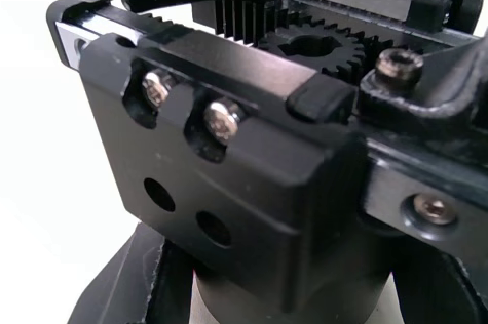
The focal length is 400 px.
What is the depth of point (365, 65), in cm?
6.2
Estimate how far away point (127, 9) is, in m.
0.07
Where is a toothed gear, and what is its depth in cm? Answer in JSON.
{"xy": [327, 48], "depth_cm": 6.4}
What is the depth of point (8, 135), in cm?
14.0
